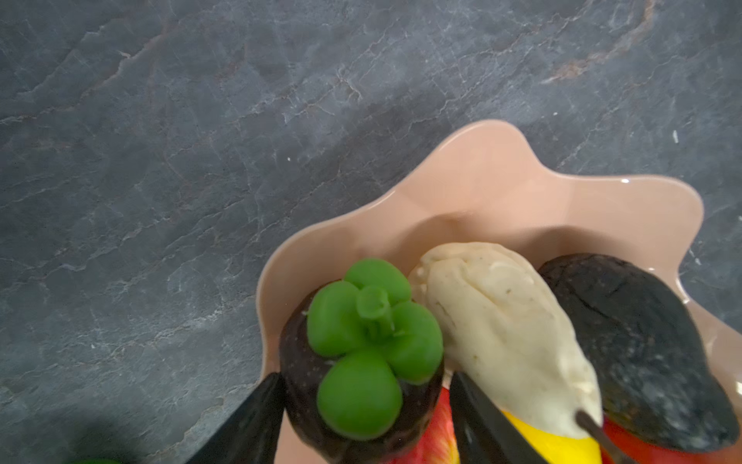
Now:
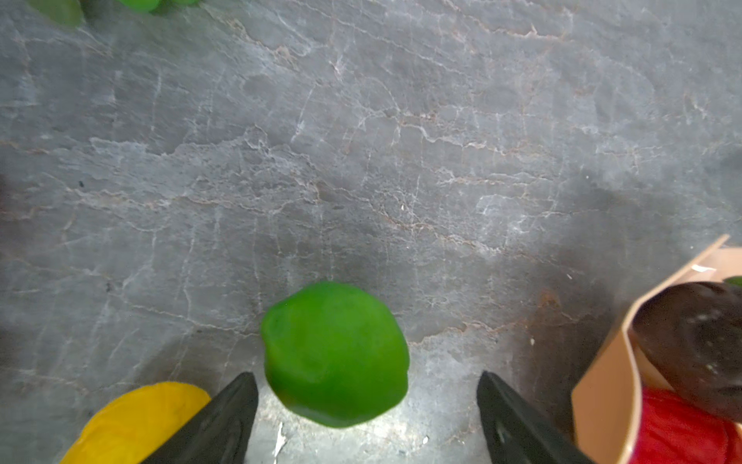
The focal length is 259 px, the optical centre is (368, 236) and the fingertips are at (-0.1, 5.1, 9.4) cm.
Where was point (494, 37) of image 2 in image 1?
[84, 106]
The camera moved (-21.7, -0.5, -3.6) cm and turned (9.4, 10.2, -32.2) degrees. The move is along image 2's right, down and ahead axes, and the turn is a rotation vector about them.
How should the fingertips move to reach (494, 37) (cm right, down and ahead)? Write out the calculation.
Same point in image 1: (84, 106)
Lens distortion: small
Corrected for the turn = (84, 106) rotated by (-9.4, -10.2, 32.2) degrees = (129, -14)
Parallax in x = 129 − 494 = -365 px
Pixels from centre = 129 − 368 = -239 px
Depth = (focal length × move right − pixels from centre × move ahead) ÷ parallax = (259 × (-21.7) − (-239) × (-3.6)) ÷ (-365) = (-5620.3 − 860.4) ÷ (-365) = -6480.7 ÷ (-365) = 17.8 cm
Right of the camera ≈ 8.7 cm
Down from the camera ≈ -12.8 cm
From the fingertips = (right, down, depth) − fingertips = (8.7, -12.8, 17.8) − (-0.1, 5.1, 9.4) = (8.8, -17.9, 8.4) cm
Between the fingers? no
